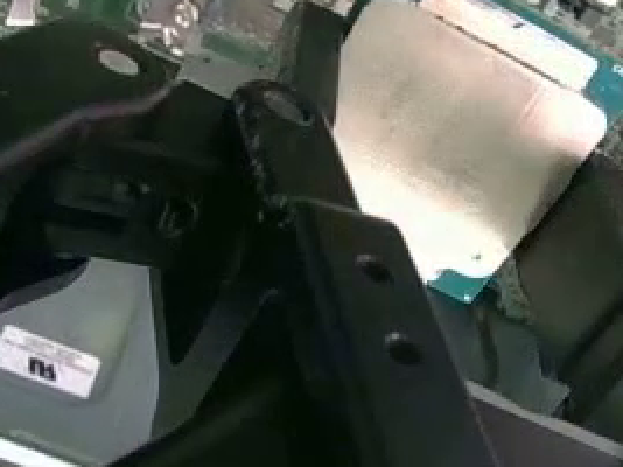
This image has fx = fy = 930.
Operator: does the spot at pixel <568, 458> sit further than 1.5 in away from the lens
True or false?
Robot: True
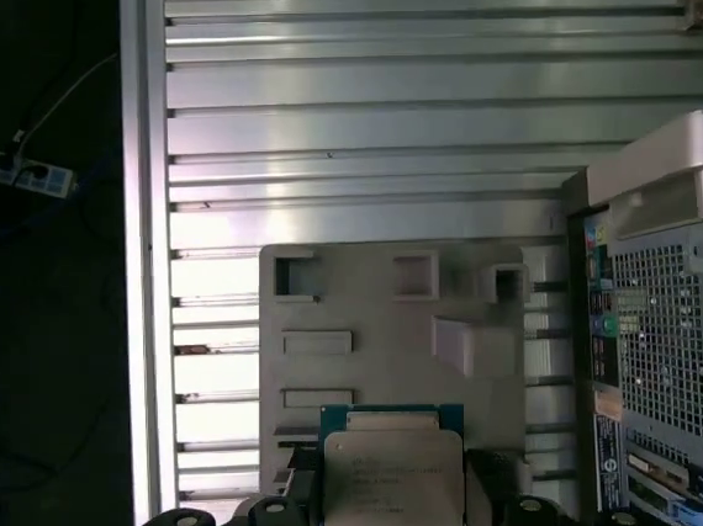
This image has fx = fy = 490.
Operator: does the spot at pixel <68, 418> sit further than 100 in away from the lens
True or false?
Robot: False
